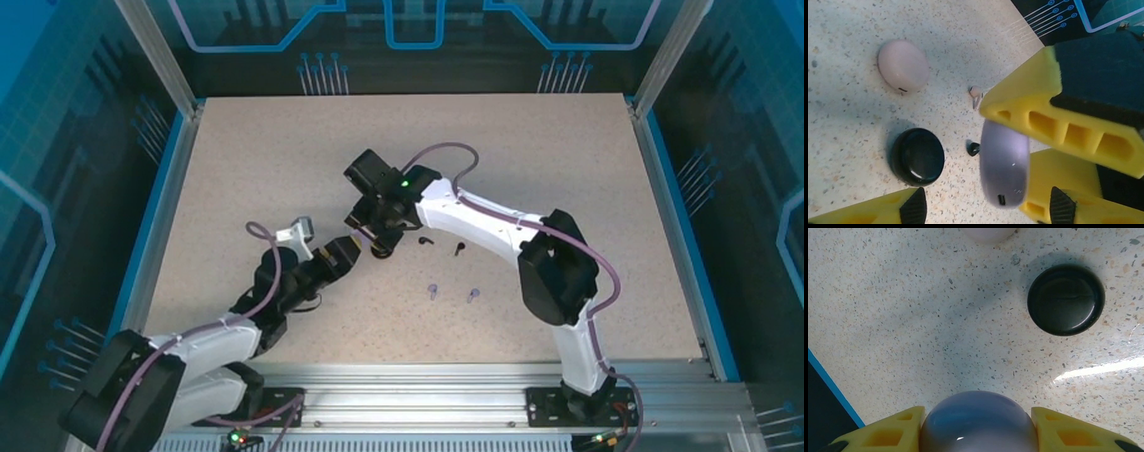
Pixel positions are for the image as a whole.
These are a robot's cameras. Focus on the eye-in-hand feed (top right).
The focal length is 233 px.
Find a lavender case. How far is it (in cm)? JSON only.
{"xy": [1003, 164], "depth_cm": 8.9}
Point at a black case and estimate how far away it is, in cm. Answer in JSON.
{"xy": [918, 156], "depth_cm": 18.3}
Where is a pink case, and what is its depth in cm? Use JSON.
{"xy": [903, 65], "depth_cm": 19.9}
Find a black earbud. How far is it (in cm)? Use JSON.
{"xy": [972, 149], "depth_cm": 26.7}
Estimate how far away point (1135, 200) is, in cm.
11.5
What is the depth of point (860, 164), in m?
0.164
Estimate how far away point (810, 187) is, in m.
0.135
